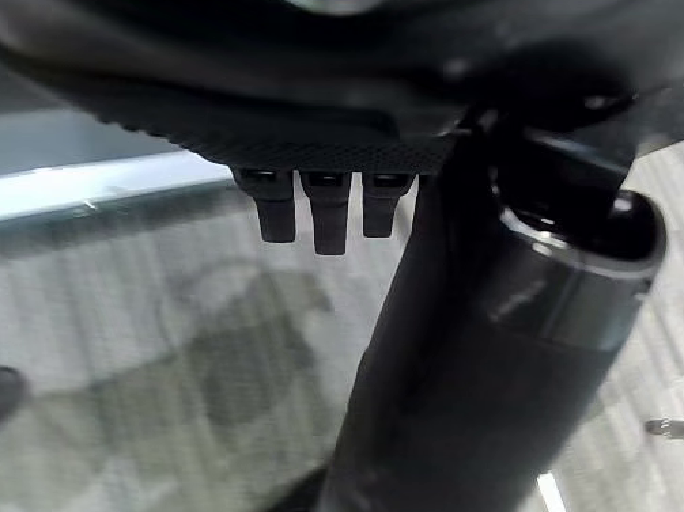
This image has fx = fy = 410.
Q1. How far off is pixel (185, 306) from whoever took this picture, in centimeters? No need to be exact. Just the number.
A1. 62

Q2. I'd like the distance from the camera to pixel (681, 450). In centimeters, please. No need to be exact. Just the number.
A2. 88

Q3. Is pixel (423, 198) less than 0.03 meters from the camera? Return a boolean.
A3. false

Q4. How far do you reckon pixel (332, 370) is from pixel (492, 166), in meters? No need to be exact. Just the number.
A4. 0.64

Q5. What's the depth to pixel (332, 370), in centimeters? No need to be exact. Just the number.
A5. 66

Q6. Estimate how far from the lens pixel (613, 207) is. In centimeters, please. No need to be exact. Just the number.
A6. 6

